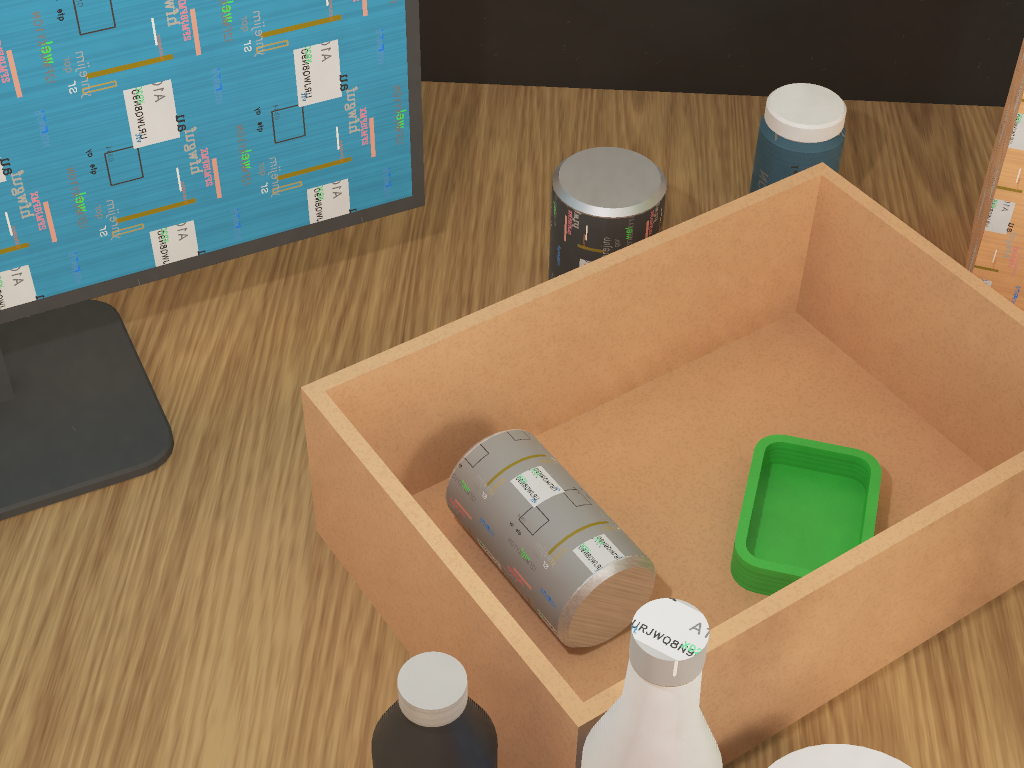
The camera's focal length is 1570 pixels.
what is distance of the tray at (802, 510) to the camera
95.0 centimetres

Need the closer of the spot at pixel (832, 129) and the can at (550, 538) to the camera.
the can at (550, 538)

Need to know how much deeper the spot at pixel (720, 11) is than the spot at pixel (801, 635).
44.1 centimetres

